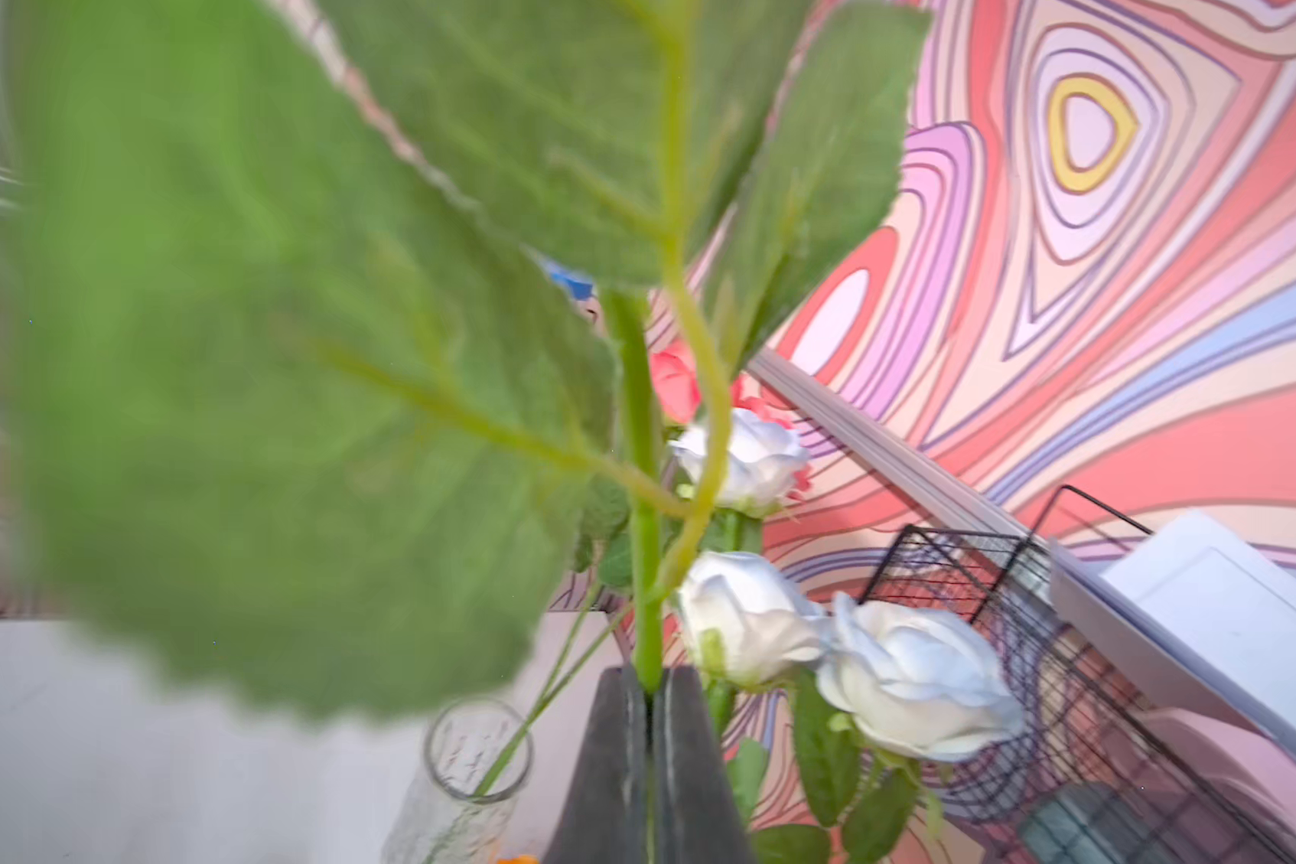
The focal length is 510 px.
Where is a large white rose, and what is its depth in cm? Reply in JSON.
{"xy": [910, 667], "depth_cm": 21.7}
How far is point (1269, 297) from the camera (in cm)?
32.8
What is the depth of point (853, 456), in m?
0.56
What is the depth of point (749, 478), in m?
0.29
